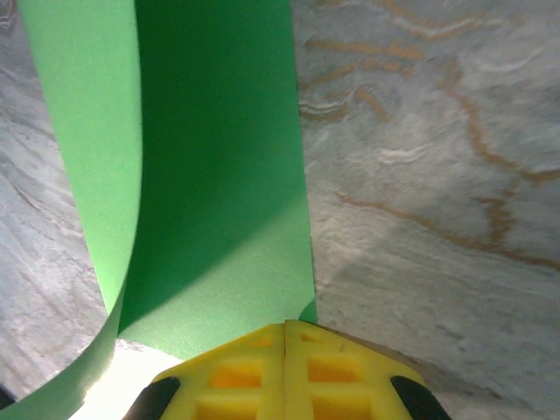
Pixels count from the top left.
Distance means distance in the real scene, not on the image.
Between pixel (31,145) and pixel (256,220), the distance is 0.118 meters.
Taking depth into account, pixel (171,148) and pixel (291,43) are 0.045 meters apart.
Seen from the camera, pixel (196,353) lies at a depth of 0.121 meters.
